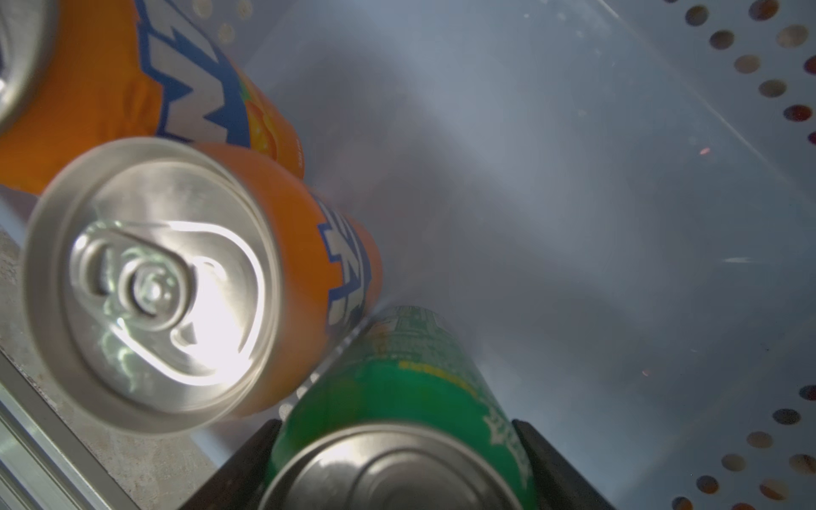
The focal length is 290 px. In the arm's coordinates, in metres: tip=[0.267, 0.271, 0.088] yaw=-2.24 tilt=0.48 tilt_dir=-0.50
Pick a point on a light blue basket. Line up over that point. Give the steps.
Light blue basket: at (595, 199)
Going straight down, the gripper lands at: (408, 363)
Error right in the picture ≈ 0.100 m
Error up in the picture ≈ 0.087 m
Picture right, in the arm's axes = (cos(yaw), sin(yaw)) = (cos(-2.24), sin(-2.24)) = (-0.620, -0.784)
Picture up, in the arm's axes = (-sin(yaw), cos(yaw)) = (0.784, -0.620)
Move = error right * picture right + error up * picture up = 0.100 * (-0.620, -0.784) + 0.087 * (0.784, -0.620) = (0.006, -0.132) m
Goal = tip + move = (0.267, 0.271) + (0.006, -0.132) = (0.273, 0.139) m
Length of the move = sqrt(0.006^2 + (-0.132)^2) = 0.132 m
Already lined up (within 0.02 m)? 0.132 >= 0.02, so no
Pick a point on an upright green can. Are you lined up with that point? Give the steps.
Upright green can: at (397, 384)
Going straight down, the gripper lands at: (408, 363)
Error right in the picture ≈ 0.002 m
Error up in the picture ≈ 0.026 m (as if seen from straight overhead; perspective puts the point's pixel below the landing spot)
Picture right, in the arm's axes = (cos(yaw), sin(yaw)) = (cos(-2.24), sin(-2.24)) = (-0.620, -0.784)
Picture up, in the arm's axes = (-sin(yaw), cos(yaw)) = (0.784, -0.620)
Move = error right * picture right + error up * picture up = 0.002 * (-0.620, -0.784) + 0.026 * (0.784, -0.620) = (0.019, -0.018) m
Goal = tip + move = (0.267, 0.271) + (0.019, -0.018) = (0.286, 0.253) m
Length of the move = sqrt(0.019^2 + (-0.018)^2) = 0.026 m
Lined up (within 0.02 m)? 0.026 >= 0.02, so no
